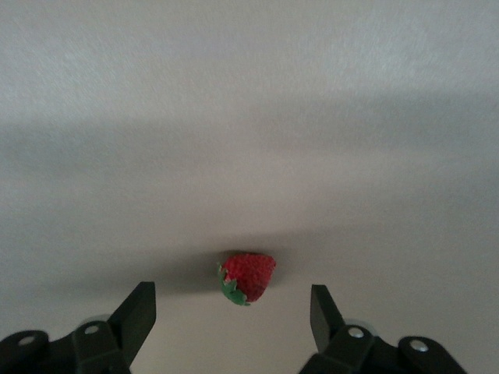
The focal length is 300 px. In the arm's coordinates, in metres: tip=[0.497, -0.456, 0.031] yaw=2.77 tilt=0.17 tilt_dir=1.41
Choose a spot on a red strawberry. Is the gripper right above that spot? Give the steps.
Red strawberry: at (245, 276)
Going straight down, the gripper lands at: (233, 293)
Error right in the picture ~ 0.007 m
Error up in the picture ~ 0.008 m
Picture right, in the arm's axes = (cos(yaw), sin(yaw)) = (cos(2.77), sin(2.77)) = (-0.932, 0.363)
Picture up, in the arm's axes = (-sin(yaw), cos(yaw)) = (-0.363, -0.932)
Move = error right * picture right + error up * picture up = 0.007 * (-0.932, 0.363) + 0.008 * (-0.363, -0.932) = (-0.009, -0.005) m
Target = tip + move = (0.497, -0.456) + (-0.009, -0.005) = (0.488, -0.461) m
Distance to move = sqrt((-0.009)**2 + (-0.005)**2) = 0.010 m
Lined up (within 0.02 m)? 0.010 < 0.02, so yes
